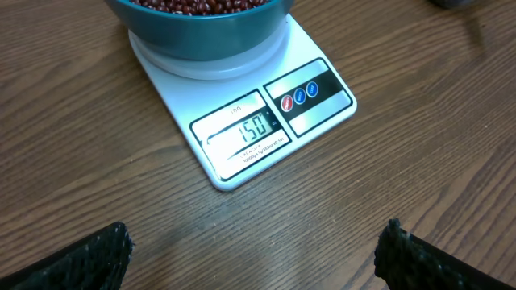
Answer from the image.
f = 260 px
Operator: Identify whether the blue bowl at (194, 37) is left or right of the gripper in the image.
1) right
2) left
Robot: 2
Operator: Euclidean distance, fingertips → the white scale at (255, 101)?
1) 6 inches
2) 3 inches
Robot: 1
